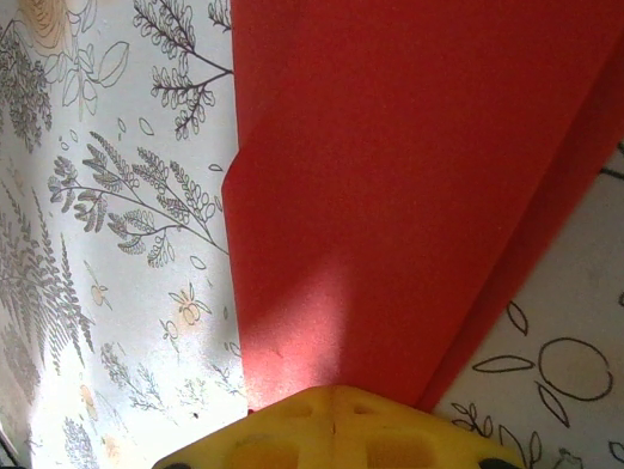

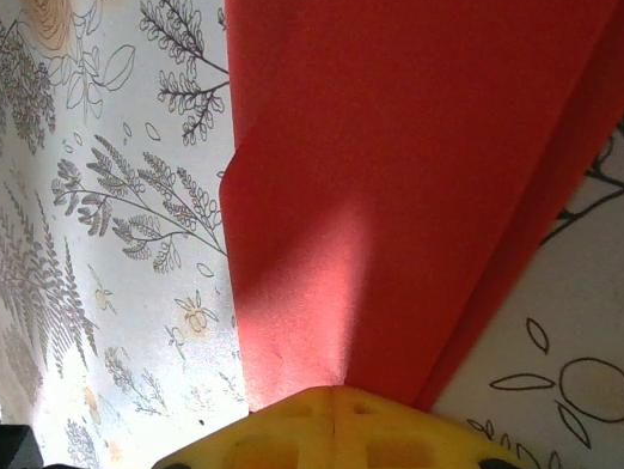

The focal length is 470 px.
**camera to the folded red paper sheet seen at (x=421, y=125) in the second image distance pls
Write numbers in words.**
six centimetres

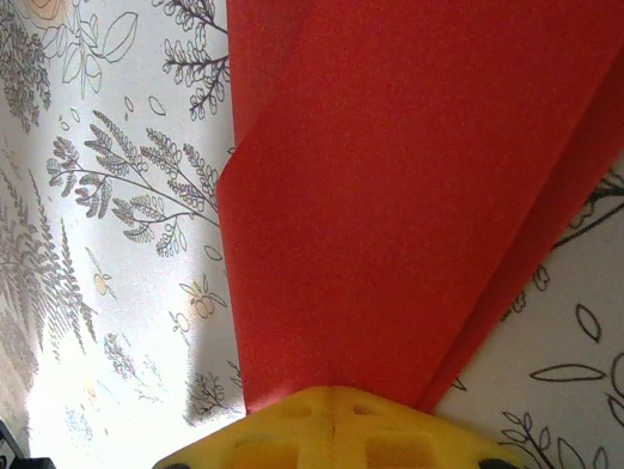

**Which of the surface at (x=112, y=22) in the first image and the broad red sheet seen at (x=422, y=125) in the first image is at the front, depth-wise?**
the broad red sheet seen at (x=422, y=125) in the first image

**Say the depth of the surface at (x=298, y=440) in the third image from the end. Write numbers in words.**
seven centimetres

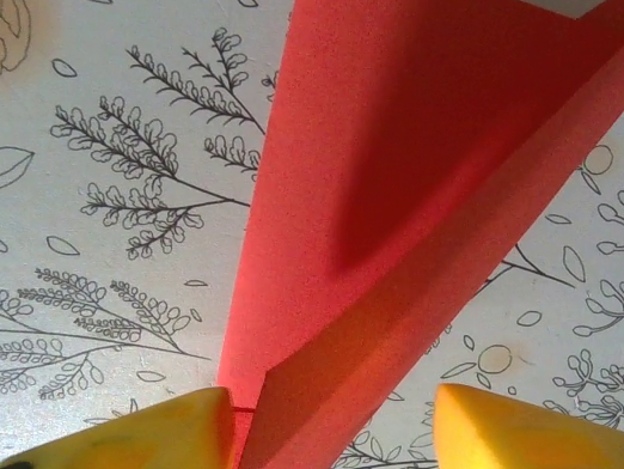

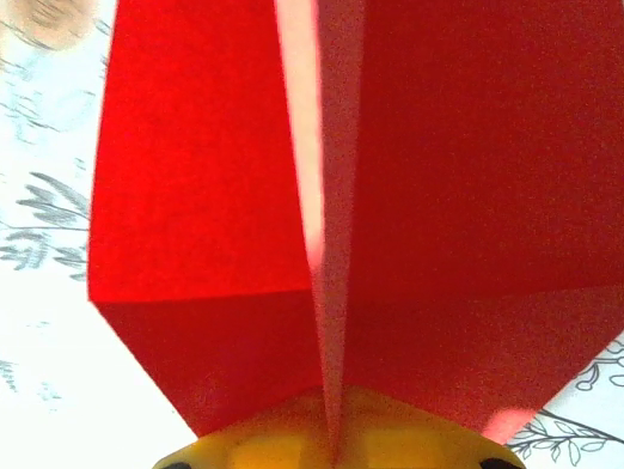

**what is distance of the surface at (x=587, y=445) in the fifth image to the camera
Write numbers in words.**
eleven centimetres

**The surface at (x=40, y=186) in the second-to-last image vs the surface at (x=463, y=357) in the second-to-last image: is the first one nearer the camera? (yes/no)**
yes

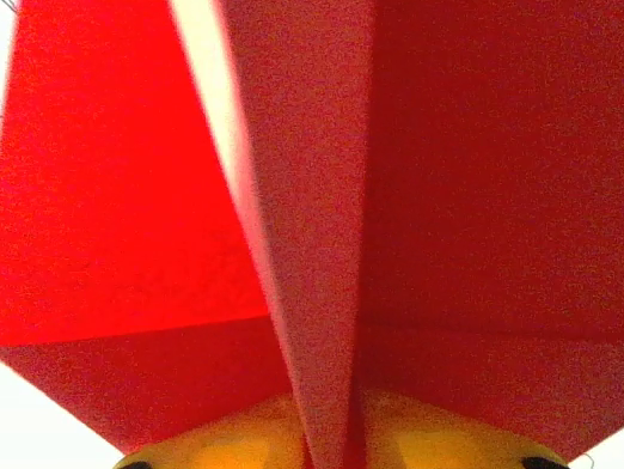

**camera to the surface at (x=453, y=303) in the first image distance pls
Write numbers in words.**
seven centimetres

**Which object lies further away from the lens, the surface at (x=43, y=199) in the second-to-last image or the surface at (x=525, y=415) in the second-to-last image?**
the surface at (x=43, y=199) in the second-to-last image

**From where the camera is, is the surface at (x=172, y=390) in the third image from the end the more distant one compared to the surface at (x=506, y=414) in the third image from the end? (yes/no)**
yes

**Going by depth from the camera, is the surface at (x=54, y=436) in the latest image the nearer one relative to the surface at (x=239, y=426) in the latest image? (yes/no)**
no

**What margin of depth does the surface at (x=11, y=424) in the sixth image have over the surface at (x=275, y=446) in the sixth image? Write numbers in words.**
five centimetres

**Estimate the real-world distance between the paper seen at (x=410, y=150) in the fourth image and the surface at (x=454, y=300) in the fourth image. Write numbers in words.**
four centimetres

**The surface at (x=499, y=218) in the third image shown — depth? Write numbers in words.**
six centimetres

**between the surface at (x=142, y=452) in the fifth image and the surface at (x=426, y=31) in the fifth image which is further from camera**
the surface at (x=142, y=452) in the fifth image

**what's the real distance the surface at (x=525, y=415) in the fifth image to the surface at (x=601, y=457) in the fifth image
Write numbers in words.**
two centimetres

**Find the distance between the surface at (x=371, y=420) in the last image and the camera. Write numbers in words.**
seven centimetres

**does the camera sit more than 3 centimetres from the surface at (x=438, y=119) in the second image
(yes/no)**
yes

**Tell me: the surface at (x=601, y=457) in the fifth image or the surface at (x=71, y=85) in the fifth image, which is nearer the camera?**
the surface at (x=601, y=457) in the fifth image

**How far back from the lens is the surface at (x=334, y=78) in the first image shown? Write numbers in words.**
seven centimetres

